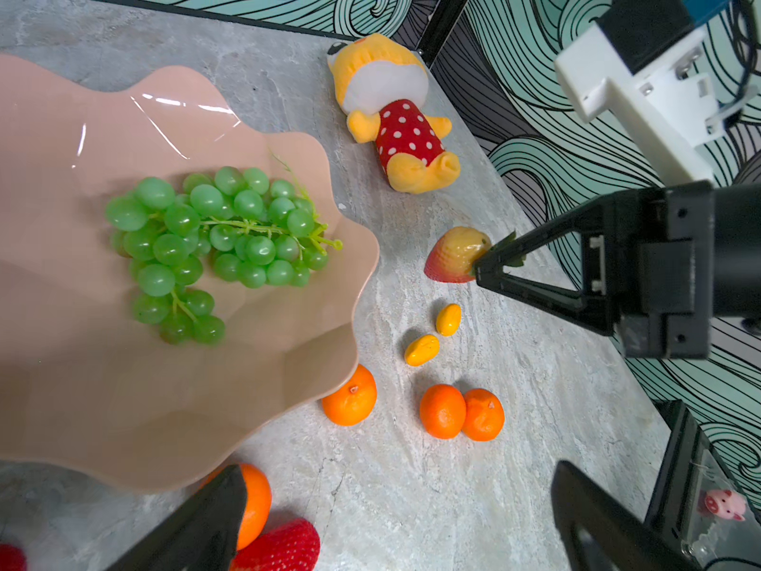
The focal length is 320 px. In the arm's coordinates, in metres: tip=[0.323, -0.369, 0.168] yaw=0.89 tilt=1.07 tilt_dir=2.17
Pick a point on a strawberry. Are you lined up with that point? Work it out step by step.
Strawberry: at (287, 548)
Going straight down, the gripper lands at: (287, 489)
Error right in the image ≈ -0.001 m
Error up in the image ≈ -0.028 m
Image right, in the arm's axes = (cos(yaw), sin(yaw)) = (cos(0.89), sin(0.89)) = (0.629, 0.777)
Image up, in the arm's axes = (-sin(yaw), cos(yaw)) = (-0.777, 0.629)
Move = error right × image right + error up × image up = -0.001 × (0.629, 0.777) + (-0.028) × (-0.777, 0.629) = (0.021, -0.018) m
Target = tip + move = (0.323, -0.369) + (0.021, -0.018) = (0.344, -0.387) m
Distance to move = √(0.021² + (-0.018)²) = 0.028 m
Lined up (within 0.02 m)? 0.028 ≥ 0.02, so no
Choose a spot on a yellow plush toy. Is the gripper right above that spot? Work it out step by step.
Yellow plush toy: at (379, 74)
Going straight down, the gripper lands at: (287, 489)
Error right in the image ≈ 0.023 m
Error up in the image ≈ 0.365 m
Image right, in the arm's axes = (cos(yaw), sin(yaw)) = (cos(0.89), sin(0.89)) = (0.629, 0.777)
Image up, in the arm's axes = (-sin(yaw), cos(yaw)) = (-0.777, 0.629)
Move = error right × image right + error up × image up = 0.023 × (0.629, 0.777) + 0.365 × (-0.777, 0.629) = (-0.269, 0.247) m
Target = tip + move = (0.323, -0.369) + (-0.269, 0.247) = (0.054, -0.122) m
Distance to move = √((-0.269)² + 0.247²) = 0.365 m
Lined up (within 0.02 m)? 0.365 ≥ 0.02, so no
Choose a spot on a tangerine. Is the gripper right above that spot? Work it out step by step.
Tangerine: at (443, 407)
Going straight down, the gripper lands at: (287, 489)
Error right in the image ≈ 0.109 m
Error up in the image ≈ 0.054 m
Image right, in the arm's axes = (cos(yaw), sin(yaw)) = (cos(0.89), sin(0.89)) = (0.629, 0.777)
Image up, in the arm's axes = (-sin(yaw), cos(yaw)) = (-0.777, 0.629)
Move = error right × image right + error up × image up = 0.109 × (0.629, 0.777) + 0.054 × (-0.777, 0.629) = (0.027, 0.119) m
Target = tip + move = (0.323, -0.369) + (0.027, 0.119) = (0.350, -0.250) m
Distance to move = √(0.027² + 0.119²) = 0.122 m
Lined up (within 0.02 m)? 0.122 ≥ 0.02, so no
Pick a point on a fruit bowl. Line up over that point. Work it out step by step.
Fruit bowl: at (72, 391)
Going straight down, the gripper lands at: (287, 489)
Error right in the image ≈ -0.120 m
Error up in the image ≈ 0.040 m
Image right, in the arm's axes = (cos(yaw), sin(yaw)) = (cos(0.89), sin(0.89)) = (0.629, 0.777)
Image up, in the arm's axes = (-sin(yaw), cos(yaw)) = (-0.777, 0.629)
Move = error right × image right + error up × image up = -0.120 × (0.629, 0.777) + 0.040 × (-0.777, 0.629) = (-0.107, -0.068) m
Target = tip + move = (0.323, -0.369) + (-0.107, -0.068) = (0.216, -0.437) m
Distance to move = √((-0.107)² + (-0.068)²) = 0.127 m
Lined up before moving (within 0.02 m)? 0.127 ≥ 0.02, so no
